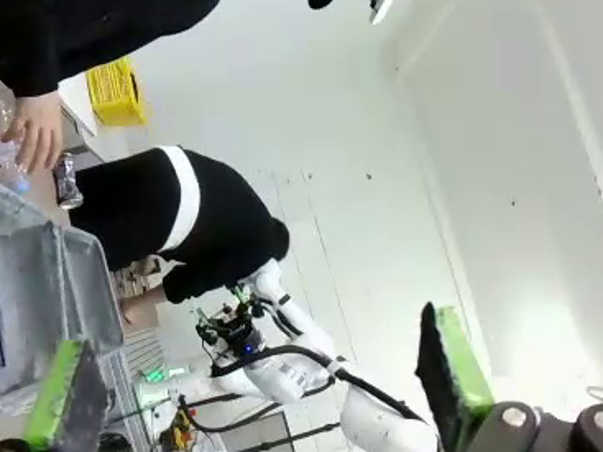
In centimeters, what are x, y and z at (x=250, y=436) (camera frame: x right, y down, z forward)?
(-22.5, 101.3, 274.3)

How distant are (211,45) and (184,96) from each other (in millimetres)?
530

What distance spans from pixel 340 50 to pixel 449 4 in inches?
41.48

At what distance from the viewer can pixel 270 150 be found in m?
3.933

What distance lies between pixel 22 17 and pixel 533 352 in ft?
9.862

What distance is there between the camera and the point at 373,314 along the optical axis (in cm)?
378.2

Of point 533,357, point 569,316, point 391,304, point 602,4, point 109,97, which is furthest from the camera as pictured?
point 391,304

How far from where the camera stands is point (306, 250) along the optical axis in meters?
3.833

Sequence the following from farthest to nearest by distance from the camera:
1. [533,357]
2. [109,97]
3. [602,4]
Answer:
[533,357], [109,97], [602,4]

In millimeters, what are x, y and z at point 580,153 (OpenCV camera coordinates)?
(1153, -274, 2259)

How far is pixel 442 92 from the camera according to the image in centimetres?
336.9

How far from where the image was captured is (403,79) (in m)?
3.862

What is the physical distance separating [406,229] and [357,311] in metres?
0.629

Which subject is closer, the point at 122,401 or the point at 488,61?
the point at 122,401

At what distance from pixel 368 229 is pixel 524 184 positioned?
51.93 inches

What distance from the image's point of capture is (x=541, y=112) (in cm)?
245.6

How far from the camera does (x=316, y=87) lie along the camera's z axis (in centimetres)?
401.7

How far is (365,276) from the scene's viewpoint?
382.9 centimetres

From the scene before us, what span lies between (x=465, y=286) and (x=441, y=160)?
32.64 inches

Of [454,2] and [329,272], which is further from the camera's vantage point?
[329,272]

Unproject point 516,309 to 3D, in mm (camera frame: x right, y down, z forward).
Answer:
(1190, 470, 3134)

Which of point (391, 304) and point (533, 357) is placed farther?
point (391, 304)

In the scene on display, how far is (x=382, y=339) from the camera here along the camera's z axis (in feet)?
12.315
